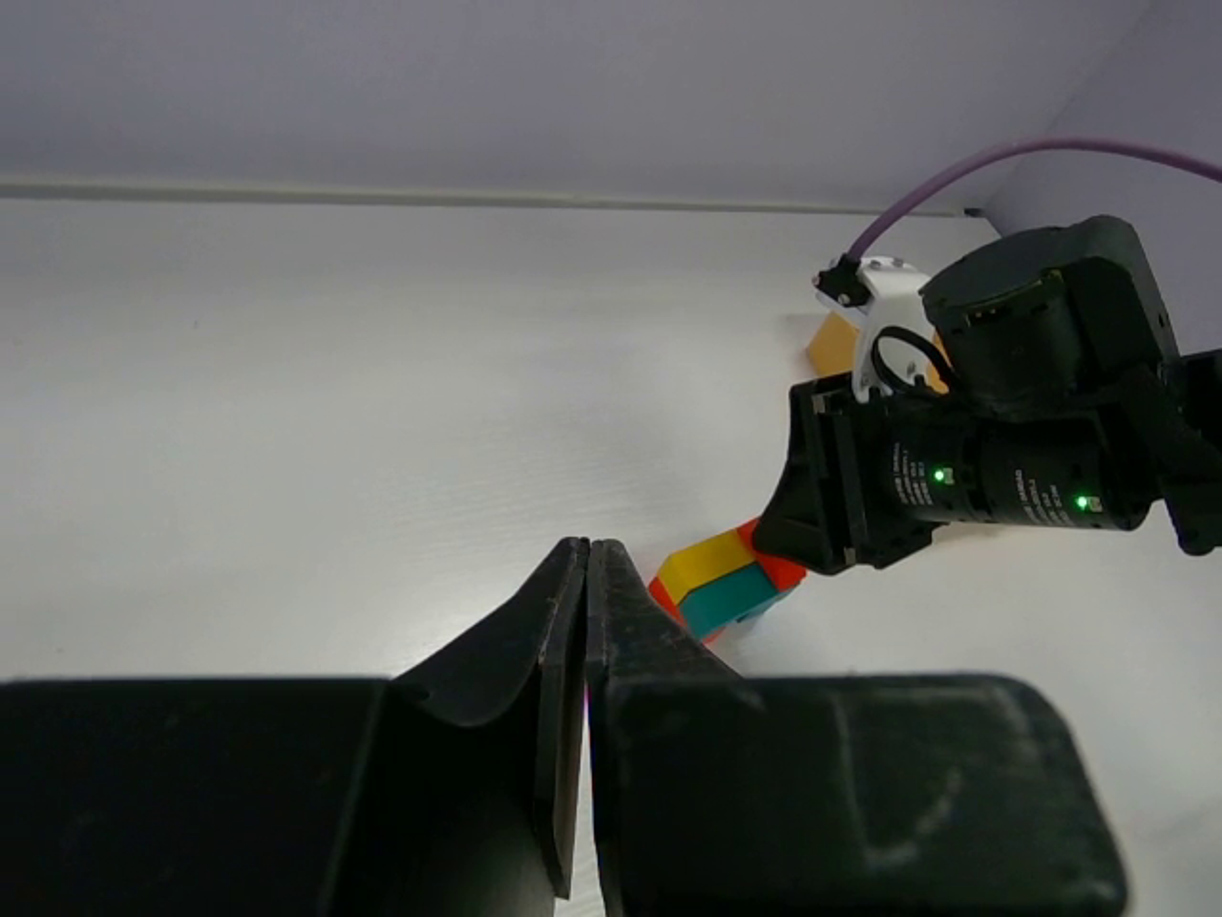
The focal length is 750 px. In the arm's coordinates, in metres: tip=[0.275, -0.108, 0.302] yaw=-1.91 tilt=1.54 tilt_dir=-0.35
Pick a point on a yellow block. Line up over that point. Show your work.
Yellow block: at (718, 554)
Going straight down, the gripper lands at: (442, 839)
Error right in the image ≈ 0.143 m
Error up in the image ≈ 0.157 m
Image right, in the arm's axes = (cos(yaw), sin(yaw)) = (cos(-1.91), sin(-1.91)) = (-0.333, -0.943)
Image up, in the arm's axes = (-sin(yaw), cos(yaw)) = (0.943, -0.333)
Move = error right · image right + error up · image up = 0.143 · (-0.333, -0.943) + 0.157 · (0.943, -0.333) = (0.100, -0.187) m
New position = tip + move = (0.275, -0.108) + (0.100, -0.187) = (0.375, -0.295) m
Length of the move = √(0.100² + (-0.187)²) = 0.212 m
Lined up before the move (within 0.02 m)? 0.212 ≥ 0.02, so no
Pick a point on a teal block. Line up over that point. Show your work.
Teal block: at (745, 593)
Going straight down, the gripper lands at: (442, 839)
Error right in the image ≈ 0.159 m
Error up in the image ≈ 0.135 m
Image right, in the arm's axes = (cos(yaw), sin(yaw)) = (cos(-1.91), sin(-1.91)) = (-0.333, -0.943)
Image up, in the arm's axes = (-sin(yaw), cos(yaw)) = (0.943, -0.333)
Move = error right · image right + error up · image up = 0.159 · (-0.333, -0.943) + 0.135 · (0.943, -0.333) = (0.074, -0.195) m
New position = tip + move = (0.275, -0.108) + (0.074, -0.195) = (0.349, -0.303) m
Length of the move = √(0.074² + (-0.195)²) = 0.209 m
Lined up before the move (within 0.02 m)? 0.209 ≥ 0.02, so no
